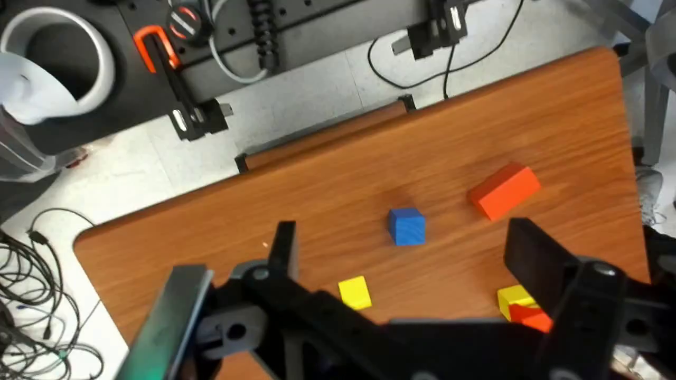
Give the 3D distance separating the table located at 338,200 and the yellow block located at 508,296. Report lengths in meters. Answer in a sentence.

From the table located at 338,200 to the yellow block located at 508,296 it is 0.228 meters.

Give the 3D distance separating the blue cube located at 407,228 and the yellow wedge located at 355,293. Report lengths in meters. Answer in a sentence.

From the blue cube located at 407,228 to the yellow wedge located at 355,293 it is 0.099 meters.

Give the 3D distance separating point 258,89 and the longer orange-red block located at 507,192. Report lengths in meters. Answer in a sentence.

From point 258,89 to the longer orange-red block located at 507,192 it is 0.924 meters.

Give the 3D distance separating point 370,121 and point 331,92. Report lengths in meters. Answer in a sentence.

From point 370,121 to point 331,92 it is 0.172 meters.

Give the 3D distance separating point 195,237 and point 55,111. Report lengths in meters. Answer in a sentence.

From point 195,237 to point 55,111 it is 0.174 meters.

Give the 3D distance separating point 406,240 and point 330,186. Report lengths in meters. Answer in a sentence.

From point 406,240 to point 330,186 it is 0.098 meters.

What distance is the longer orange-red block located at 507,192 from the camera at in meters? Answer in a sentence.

In camera coordinates, the longer orange-red block located at 507,192 has a depth of 0.401 meters.

